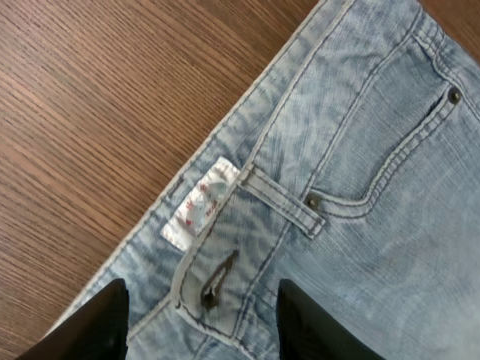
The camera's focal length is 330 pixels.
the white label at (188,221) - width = 16 mm
